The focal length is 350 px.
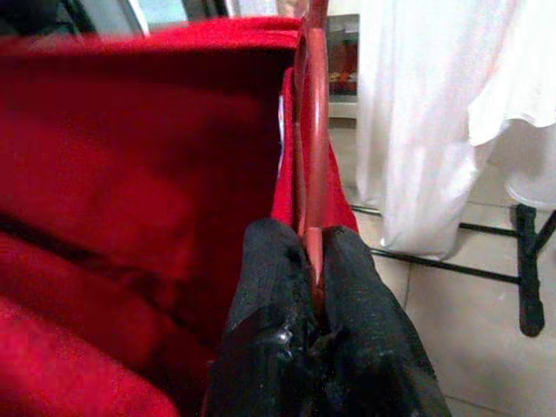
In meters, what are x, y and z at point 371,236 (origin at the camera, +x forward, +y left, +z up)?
(0.934, -0.255, -0.086)

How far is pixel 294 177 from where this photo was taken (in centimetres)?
11.6

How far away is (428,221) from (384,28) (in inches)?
16.49

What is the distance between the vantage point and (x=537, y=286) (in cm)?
74.5

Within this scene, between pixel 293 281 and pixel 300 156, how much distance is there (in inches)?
2.37

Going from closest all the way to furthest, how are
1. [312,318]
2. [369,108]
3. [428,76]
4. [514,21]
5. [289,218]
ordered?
1. [312,318]
2. [289,218]
3. [514,21]
4. [428,76]
5. [369,108]

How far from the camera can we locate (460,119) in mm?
538

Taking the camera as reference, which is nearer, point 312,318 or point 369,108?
point 312,318

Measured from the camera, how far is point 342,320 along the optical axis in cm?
6.4

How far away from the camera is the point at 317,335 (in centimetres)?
6.4

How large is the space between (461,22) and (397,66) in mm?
128

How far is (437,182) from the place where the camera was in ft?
2.201

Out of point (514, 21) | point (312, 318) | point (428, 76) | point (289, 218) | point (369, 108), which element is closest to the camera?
point (312, 318)

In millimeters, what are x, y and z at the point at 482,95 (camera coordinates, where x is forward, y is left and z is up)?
(477, -285, 152)

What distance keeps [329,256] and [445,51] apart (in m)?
0.529

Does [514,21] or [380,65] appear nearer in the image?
[514,21]

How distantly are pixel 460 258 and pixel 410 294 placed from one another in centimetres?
15.7

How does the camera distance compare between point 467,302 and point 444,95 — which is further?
point 467,302

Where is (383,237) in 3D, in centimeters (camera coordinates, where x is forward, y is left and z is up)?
(88.2, -27.1, -8.3)

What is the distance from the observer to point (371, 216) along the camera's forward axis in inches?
38.10

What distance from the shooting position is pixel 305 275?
0.072m

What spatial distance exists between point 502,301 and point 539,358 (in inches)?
4.84

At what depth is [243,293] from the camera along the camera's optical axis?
6.7cm
